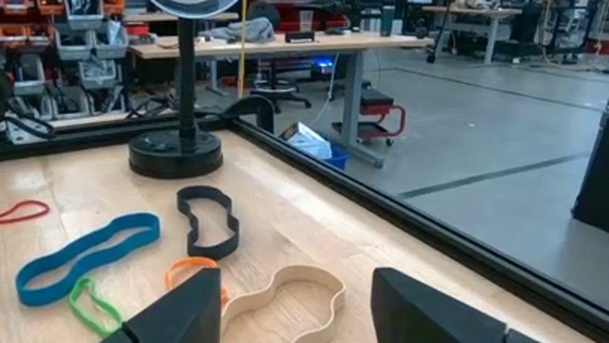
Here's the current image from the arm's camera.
Relative to the camera, point column 509, row 177 sits at a depth of 2.9 m.
Of point column 527, row 81 and point column 232, row 234, the shallower in depth is point column 232, row 234.
The camera sees point column 74, row 255 at a depth of 0.4 m.
Point column 449, row 2 lies at roughly 5.3 m from the camera.
